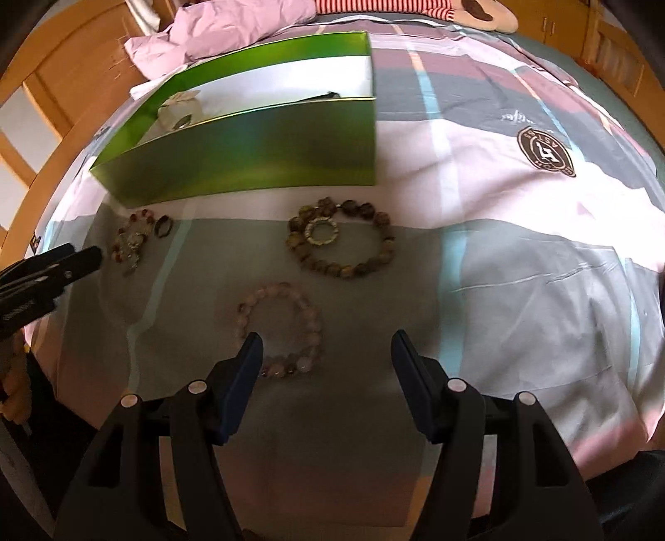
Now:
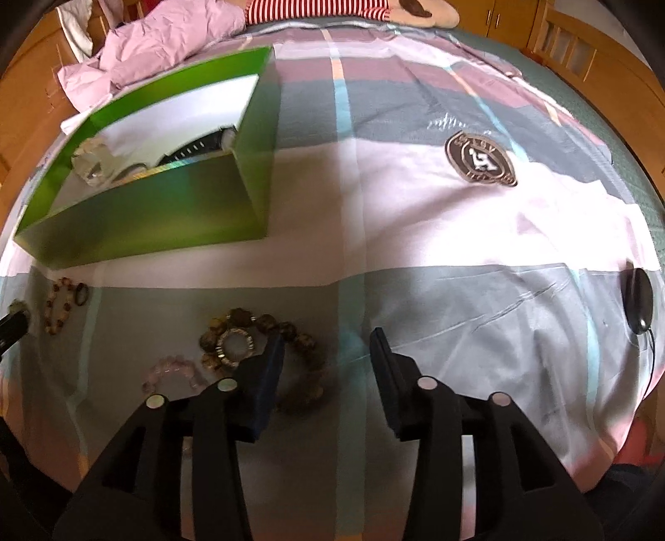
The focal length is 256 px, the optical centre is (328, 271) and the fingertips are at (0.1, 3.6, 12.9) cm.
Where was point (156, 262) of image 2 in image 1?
[260, 198]
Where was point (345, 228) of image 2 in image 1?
[443, 187]
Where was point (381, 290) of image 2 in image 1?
[476, 239]
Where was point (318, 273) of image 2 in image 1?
[425, 219]
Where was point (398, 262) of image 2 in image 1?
[488, 220]
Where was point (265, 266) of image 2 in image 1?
[376, 207]
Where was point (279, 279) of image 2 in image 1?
[390, 219]
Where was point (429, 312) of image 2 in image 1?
[512, 263]
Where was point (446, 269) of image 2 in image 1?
[524, 231]
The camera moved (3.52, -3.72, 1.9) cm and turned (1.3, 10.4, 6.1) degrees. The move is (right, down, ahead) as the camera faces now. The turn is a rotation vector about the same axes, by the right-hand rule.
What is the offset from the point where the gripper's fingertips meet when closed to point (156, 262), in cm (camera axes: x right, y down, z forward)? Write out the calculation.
In image 1: (260, 198)
Lens distortion: noticeable, but triangulation still works here
With the camera's turn undone = (260, 198) rotated by (-1.3, -10.4, -6.1) degrees = (200, 210)
Parallax in y = 210 - 262 = -52 px
Pixels from centre = 210 - 271 = -61 px
Depth = (focal length · move down - pixels from centre · move ahead) / parallax = (256 · (-3.72) - (-61) · 1.9) / (-52) = (-952.32 - (-115.9)) / (-52) = -836.42 / (-52) = 16.1 cm
Right of the camera ≈ -12.9 cm
Down from the camera ≈ -0.6 cm
Offset = (right, down, depth) - fingertips = (-12.9, -0.6, 16.1) - (0.1, 3.6, 12.9) = (-13.0, -4.2, 3.2) cm
Is that point where the fingertips would close? no
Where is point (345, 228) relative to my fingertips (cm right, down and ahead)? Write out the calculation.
In image 1: (443, 187)
Lens distortion: too large to triangulate
Depth by eye ≈ 16.2 cm
Right of the camera = (x - centre x) · depth / focal length = (345 - 328) · 16.2 / 256 = 1.1 cm
Down from the camera = (y - centre y) · depth / focal length = (228 - 271) · 16.2 / 256 = -2.7 cm
Offset = (right, down, depth) - fingertips = (1.1, -2.7, 16.2) - (0.1, 3.6, 12.9) = (1.0, -6.3, 3.3) cm
Is that point where the fingertips would close? no
